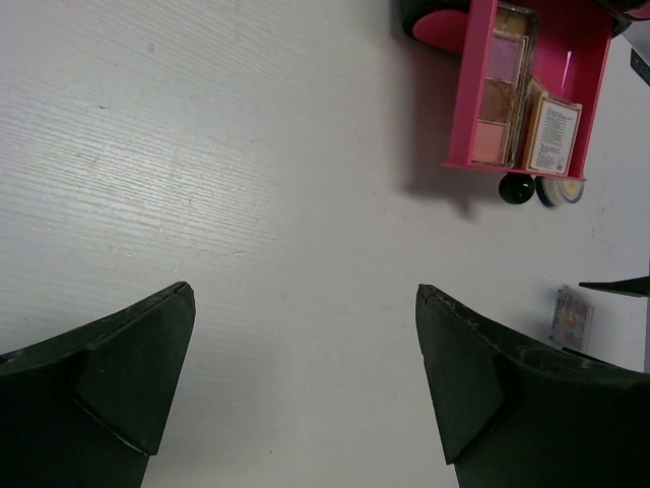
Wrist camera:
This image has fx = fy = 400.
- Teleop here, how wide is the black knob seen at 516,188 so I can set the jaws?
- 3.0 cm
